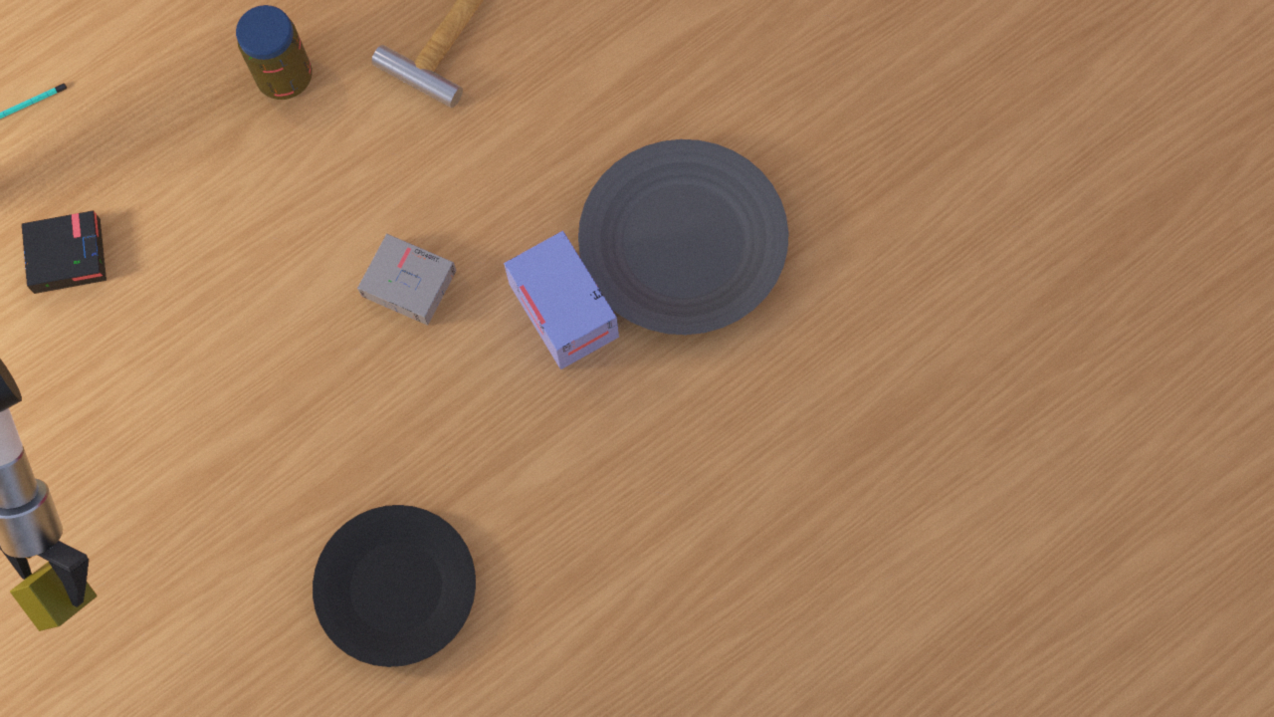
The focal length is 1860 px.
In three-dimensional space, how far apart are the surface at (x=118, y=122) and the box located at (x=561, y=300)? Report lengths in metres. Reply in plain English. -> The actual distance between the surface at (x=118, y=122) and the box located at (x=561, y=300) is close to 0.59 metres.
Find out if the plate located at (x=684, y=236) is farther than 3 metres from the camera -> no
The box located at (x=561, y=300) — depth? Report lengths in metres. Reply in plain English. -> The distance between the lens and the box located at (x=561, y=300) is 2.03 metres.
